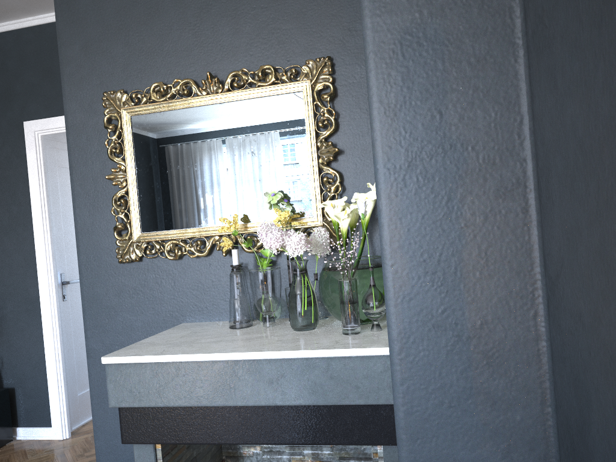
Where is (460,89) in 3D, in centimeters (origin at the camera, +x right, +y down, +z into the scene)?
(29, -29, 102)

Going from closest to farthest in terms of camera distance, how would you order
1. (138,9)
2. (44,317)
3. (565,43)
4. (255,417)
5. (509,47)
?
1. (565,43)
2. (509,47)
3. (255,417)
4. (138,9)
5. (44,317)

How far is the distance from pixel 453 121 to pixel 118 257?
1792mm

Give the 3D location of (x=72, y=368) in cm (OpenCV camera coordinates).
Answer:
(-178, 98, 404)

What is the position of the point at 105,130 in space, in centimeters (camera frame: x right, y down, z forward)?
(-92, -49, 242)

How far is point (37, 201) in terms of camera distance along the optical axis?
378cm

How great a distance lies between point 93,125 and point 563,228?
85.5 inches

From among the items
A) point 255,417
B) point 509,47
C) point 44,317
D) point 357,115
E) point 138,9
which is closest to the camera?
point 509,47

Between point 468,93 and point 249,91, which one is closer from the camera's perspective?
point 468,93

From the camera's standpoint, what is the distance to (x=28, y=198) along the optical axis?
12.6 ft

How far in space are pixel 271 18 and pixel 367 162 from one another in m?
0.73

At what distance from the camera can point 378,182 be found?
41.8 inches

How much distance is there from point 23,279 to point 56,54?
5.32ft

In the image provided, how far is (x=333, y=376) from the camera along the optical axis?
1.60m

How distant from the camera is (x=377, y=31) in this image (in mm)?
1053

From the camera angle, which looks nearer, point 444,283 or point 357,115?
point 444,283

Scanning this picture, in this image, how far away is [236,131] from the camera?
2.26m

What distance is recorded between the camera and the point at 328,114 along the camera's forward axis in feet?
7.06

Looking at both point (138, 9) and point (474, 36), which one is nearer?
point (474, 36)

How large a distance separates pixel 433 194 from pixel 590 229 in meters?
0.38

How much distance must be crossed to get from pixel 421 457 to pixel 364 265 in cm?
89

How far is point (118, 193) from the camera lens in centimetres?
237

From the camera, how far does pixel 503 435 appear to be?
1026mm
